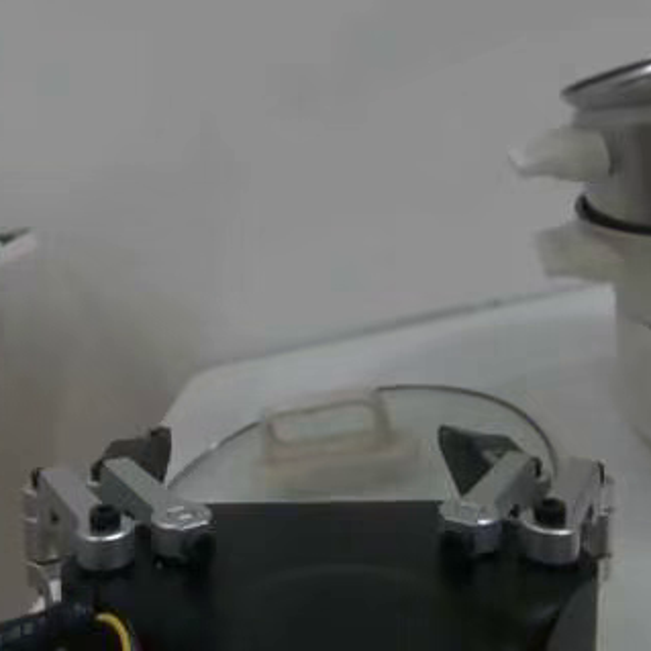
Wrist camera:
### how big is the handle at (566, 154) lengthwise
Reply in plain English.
I'd put the handle at (566, 154) at 48mm.

